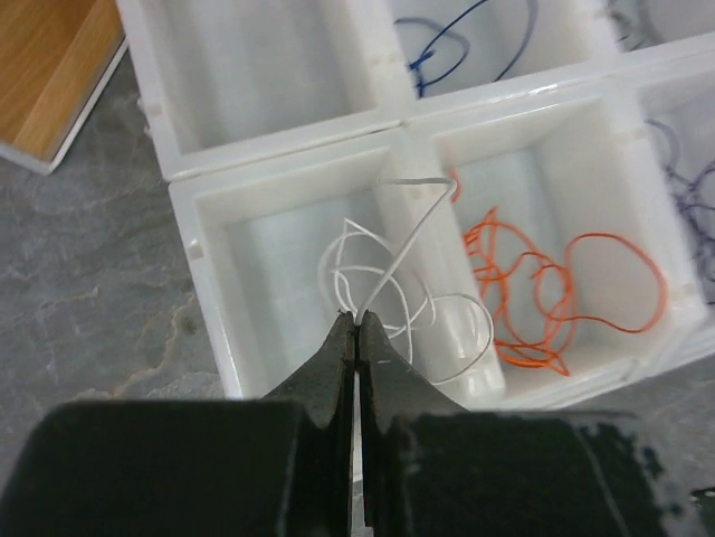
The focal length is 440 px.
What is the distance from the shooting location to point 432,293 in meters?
0.220

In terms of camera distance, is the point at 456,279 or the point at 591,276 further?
the point at 591,276

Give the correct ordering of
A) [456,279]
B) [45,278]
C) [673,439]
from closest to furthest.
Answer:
1. [456,279]
2. [45,278]
3. [673,439]

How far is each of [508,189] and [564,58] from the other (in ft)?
0.285

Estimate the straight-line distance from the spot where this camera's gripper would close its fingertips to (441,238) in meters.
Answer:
0.089

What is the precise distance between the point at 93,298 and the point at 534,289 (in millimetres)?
288

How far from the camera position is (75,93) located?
0.885 feet

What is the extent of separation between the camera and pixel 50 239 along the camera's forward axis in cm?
27.1

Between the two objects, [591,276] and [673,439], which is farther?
[673,439]

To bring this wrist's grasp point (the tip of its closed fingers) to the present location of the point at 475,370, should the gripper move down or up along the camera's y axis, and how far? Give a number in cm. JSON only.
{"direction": "down", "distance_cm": 3.1}

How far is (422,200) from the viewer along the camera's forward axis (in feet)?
0.721

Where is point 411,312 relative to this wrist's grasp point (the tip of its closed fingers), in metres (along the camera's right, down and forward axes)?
(0.031, 0.006, 0.114)

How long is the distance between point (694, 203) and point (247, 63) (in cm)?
33.2

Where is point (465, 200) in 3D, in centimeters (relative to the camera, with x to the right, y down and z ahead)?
(6.9, -4.7, 30.1)

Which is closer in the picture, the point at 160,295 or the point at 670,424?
the point at 160,295

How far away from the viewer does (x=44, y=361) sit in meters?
0.265

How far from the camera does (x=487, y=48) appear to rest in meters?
0.305

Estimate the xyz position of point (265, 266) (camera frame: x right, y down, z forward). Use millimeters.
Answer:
(-64, -2, 282)

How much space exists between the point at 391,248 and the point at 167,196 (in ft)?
0.487

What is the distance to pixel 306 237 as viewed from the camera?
287 mm

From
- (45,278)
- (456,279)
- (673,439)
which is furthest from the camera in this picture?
(673,439)

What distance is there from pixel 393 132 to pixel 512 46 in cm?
13.8

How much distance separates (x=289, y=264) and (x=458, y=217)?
0.387 ft

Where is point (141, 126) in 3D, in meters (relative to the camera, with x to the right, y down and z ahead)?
(-0.145, -0.093, 0.282)

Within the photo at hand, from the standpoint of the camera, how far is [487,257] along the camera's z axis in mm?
298

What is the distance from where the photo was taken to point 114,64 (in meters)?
0.277

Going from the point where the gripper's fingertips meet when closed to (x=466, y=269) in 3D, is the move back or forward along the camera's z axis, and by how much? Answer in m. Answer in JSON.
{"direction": "forward", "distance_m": 0.071}
